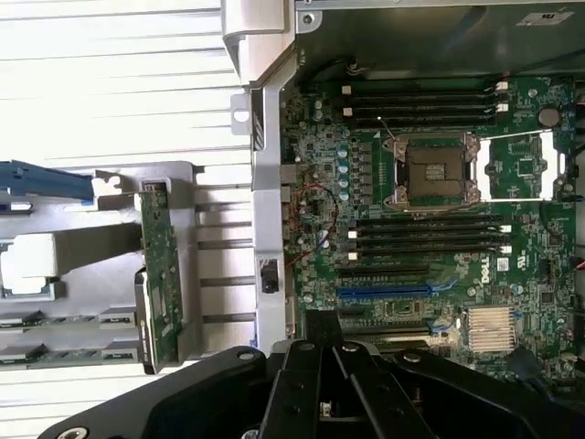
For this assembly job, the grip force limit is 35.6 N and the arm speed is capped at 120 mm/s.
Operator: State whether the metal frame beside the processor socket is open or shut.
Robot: The metal frame is swung open.
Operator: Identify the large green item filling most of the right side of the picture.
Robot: a computer motherboard
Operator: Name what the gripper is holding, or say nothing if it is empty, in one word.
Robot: Nothing
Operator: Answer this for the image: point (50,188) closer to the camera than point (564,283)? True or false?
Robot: true
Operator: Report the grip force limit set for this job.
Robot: The grip force limit is 35.6 N.
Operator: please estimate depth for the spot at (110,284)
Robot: Around 37.3 centimetres.
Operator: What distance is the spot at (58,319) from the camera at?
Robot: 36.5 centimetres.
